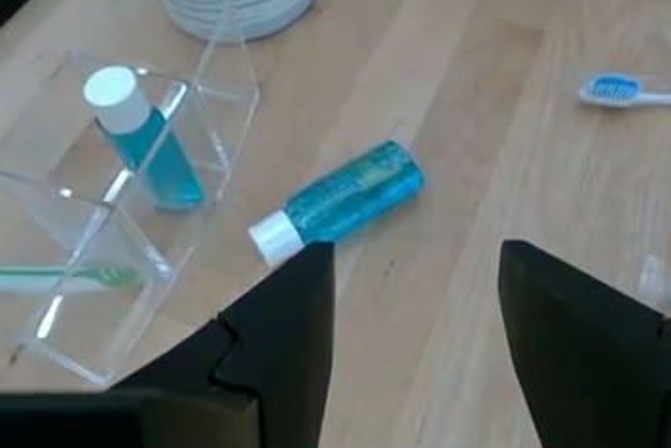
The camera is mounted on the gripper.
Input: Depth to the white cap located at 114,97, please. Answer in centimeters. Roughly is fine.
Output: 25 centimeters
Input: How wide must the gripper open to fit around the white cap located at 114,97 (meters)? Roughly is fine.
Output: 0.02 meters
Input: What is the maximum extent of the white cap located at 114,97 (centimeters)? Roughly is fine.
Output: 3 centimeters
